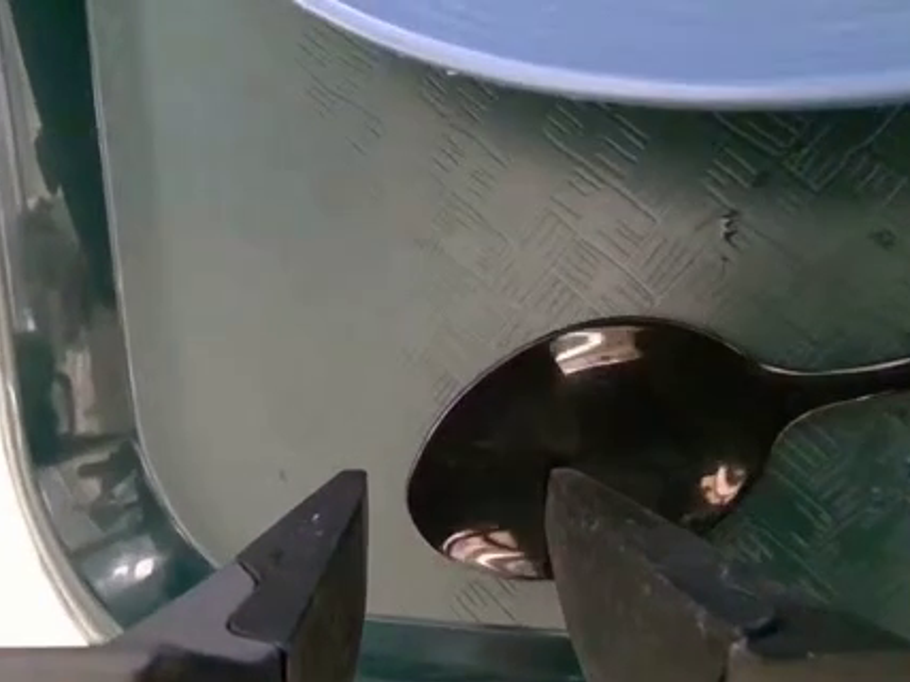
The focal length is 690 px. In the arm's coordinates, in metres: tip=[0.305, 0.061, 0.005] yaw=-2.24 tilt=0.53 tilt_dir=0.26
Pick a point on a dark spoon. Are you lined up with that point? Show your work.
Dark spoon: pixel (651, 406)
Spot straight below the gripper: (500, 490)
Gap right in the picture: about 0.026 m
Gap up in the picture: about 0.017 m
Picture right, in the arm's axes = (cos(yaw), sin(yaw)) = (cos(-2.24), sin(-2.24)) = (-0.620, -0.784)
Picture up, in the arm's axes = (-sin(yaw), cos(yaw)) = (0.784, -0.620)
Move = gap right * picture right + gap up * picture up = 0.026 * (-0.620, -0.784) + 0.017 * (0.784, -0.620) = (-0.003, -0.031) m
Goal = tip + move = (0.305, 0.061) + (-0.003, -0.031) = (0.302, 0.030) m
Distance to move = sqrt((-0.003)^2 + (-0.031)^2) = 0.031 m
Lined up (within 0.02 m)? 0.031 >= 0.02, so no
